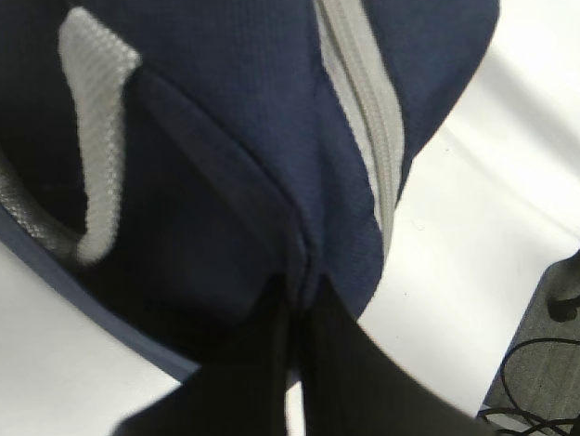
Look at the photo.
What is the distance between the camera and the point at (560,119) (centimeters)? 48.4 cm.
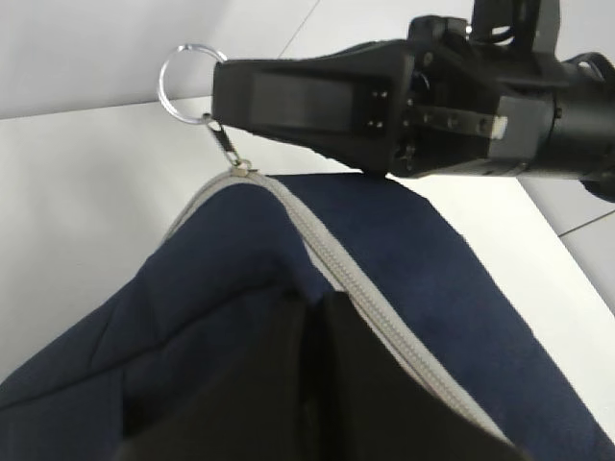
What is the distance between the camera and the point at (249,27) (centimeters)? 41.2 cm.
